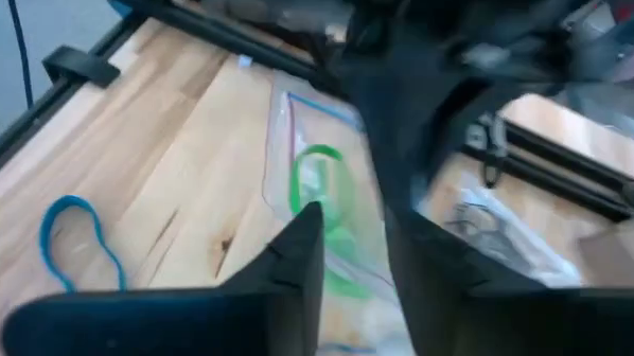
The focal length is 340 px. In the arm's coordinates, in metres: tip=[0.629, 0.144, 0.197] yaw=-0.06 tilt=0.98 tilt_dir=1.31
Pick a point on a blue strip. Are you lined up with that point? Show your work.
Blue strip: pixel (69, 201)
Spot straight below the gripper: (264, 325)
Offset right in the image ≈ -0.161 m
Offset up in the image ≈ 0.075 m
Image right, in the arm's axes = (cos(yaw), sin(yaw)) = (cos(-0.06), sin(-0.06)) = (0.998, -0.060)
Image up, in the arm's axes = (-sin(yaw), cos(yaw)) = (0.060, 0.998)
Move = offset right × image right + offset up × image up = -0.161 × (0.998, -0.060) + 0.075 × (0.060, 0.998) = (-0.156, 0.085) m
Target = tip + move = (0.629, 0.144) + (-0.156, 0.085) = (0.473, 0.229) m
Length of the move = √((-0.156)² + 0.085²) = 0.178 m
Lined up (within 0.02 m)? 0.178 ≥ 0.02, so no
